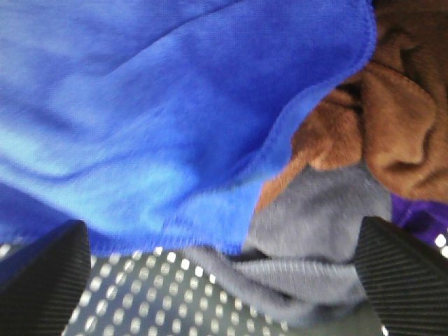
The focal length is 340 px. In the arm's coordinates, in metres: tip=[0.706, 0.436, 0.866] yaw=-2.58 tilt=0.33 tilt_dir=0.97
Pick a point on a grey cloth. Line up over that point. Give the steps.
Grey cloth: at (315, 218)
Where the gripper would land: (243, 195)
Offset right in the picture ≈ 0.031 m
Offset up in the picture ≈ -0.033 m
Picture right, in the arm's axes = (cos(yaw), sin(yaw)) = (cos(-2.58), sin(-2.58)) = (-0.846, -0.533)
Picture up, in the arm's axes = (-sin(yaw), cos(yaw)) = (0.533, -0.846)
Move = offset right × picture right + offset up × picture up = 0.031 × (-0.846, -0.533) + (-0.033) × (0.533, -0.846) = (-0.044, 0.011) m
Goal = tip + move = (0.706, 0.436) + (-0.044, 0.011) = (0.662, 0.447) m
Distance to move = √((-0.044)² + 0.011²) = 0.045 m
Lined up before the move (within 0.02 m)? 0.045 ≥ 0.02, so no
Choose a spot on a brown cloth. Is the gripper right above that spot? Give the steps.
Brown cloth: at (393, 119)
Where the gripper would land: (243, 195)
Offset right in the picture ≈ 0.058 m
Offset up in the picture ≈ 0.024 m
Picture right, in the arm's axes = (cos(yaw), sin(yaw)) = (cos(-2.58), sin(-2.58)) = (-0.846, -0.533)
Picture up, in the arm's axes = (-sin(yaw), cos(yaw)) = (0.533, -0.846)
Move = offset right × picture right + offset up × picture up = 0.058 × (-0.846, -0.533) + 0.024 × (0.533, -0.846) = (-0.036, -0.051) m
Goal = tip + move = (0.706, 0.436) + (-0.036, -0.051) = (0.670, 0.385) m
Distance to move = √((-0.036)² + (-0.051)²) = 0.062 m
Lined up (within 0.02 m)? 0.062 ≥ 0.02, so no
